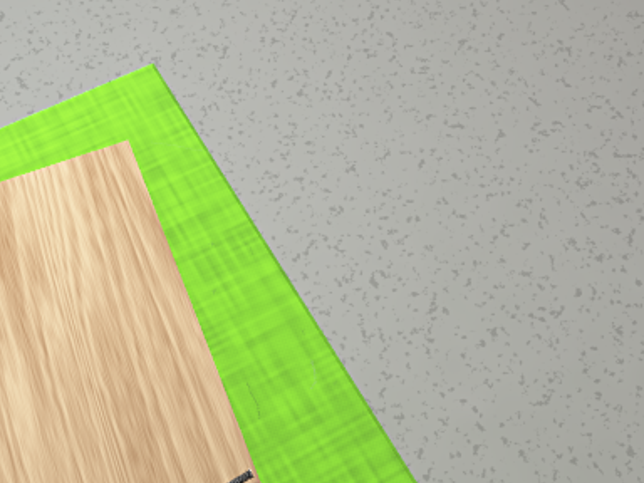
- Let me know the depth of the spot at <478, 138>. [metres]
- Roughly 1.451 metres
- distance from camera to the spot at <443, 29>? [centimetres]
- Roughly 155.3 centimetres
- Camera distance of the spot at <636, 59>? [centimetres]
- Roughly 151.6 centimetres
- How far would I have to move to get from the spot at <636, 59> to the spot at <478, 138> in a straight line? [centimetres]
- Roughly 27.2 centimetres
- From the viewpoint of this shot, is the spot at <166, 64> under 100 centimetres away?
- Nope
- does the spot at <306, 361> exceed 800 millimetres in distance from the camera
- Nope
